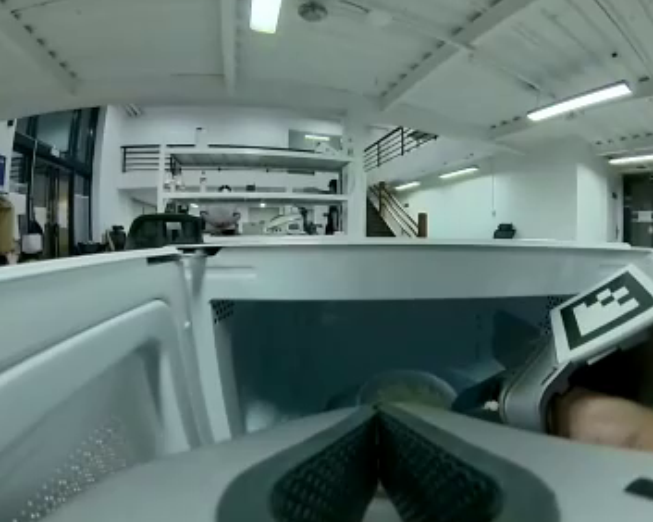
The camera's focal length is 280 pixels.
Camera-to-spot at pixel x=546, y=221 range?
Somewhere near 12.7 feet.

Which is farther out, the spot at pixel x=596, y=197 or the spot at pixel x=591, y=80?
I'd go with the spot at pixel x=596, y=197.

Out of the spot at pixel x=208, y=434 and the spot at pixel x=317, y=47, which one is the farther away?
The spot at pixel x=317, y=47 is further.

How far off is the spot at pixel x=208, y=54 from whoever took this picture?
8.2 feet.

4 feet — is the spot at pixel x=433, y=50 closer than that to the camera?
no

